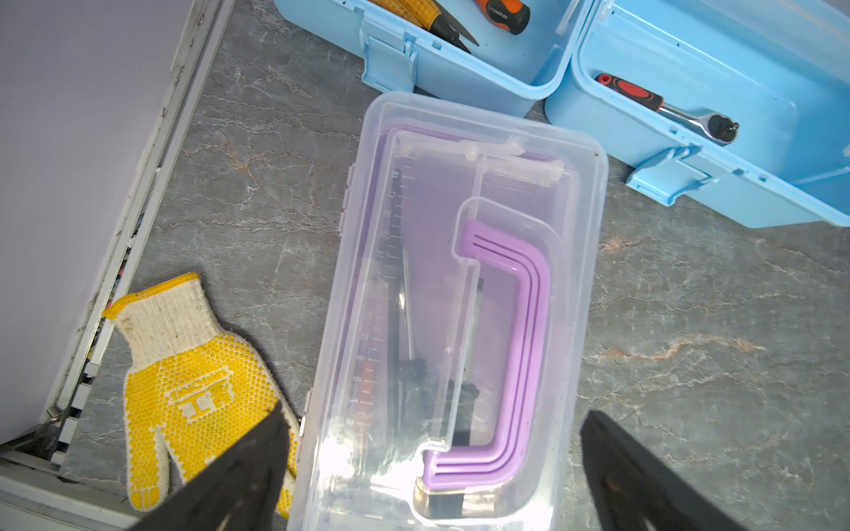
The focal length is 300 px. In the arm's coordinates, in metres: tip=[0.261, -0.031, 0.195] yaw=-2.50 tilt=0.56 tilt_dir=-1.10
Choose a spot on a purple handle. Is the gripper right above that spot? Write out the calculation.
Purple handle: pixel (488, 465)
Where the gripper would land: (406, 336)
Error right in the picture ≈ 0.039 m
Error up in the picture ≈ -0.045 m
Picture right, in the arm's axes = (cos(yaw), sin(yaw)) = (cos(-2.50), sin(-2.50)) = (-0.801, -0.598)
Picture up, in the arm's axes = (-sin(yaw), cos(yaw)) = (0.598, -0.801)
Move = error right × picture right + error up × picture up = 0.039 × (-0.801, -0.598) + (-0.045) × (0.598, -0.801) = (-0.058, 0.013) m
Goal = tip + move = (0.261, -0.031) + (-0.058, 0.013) = (0.203, -0.018) m
Distance to move = √((-0.058)² + 0.013²) = 0.059 m
Lined up (within 0.02 m)? 0.059 ≥ 0.02, so no
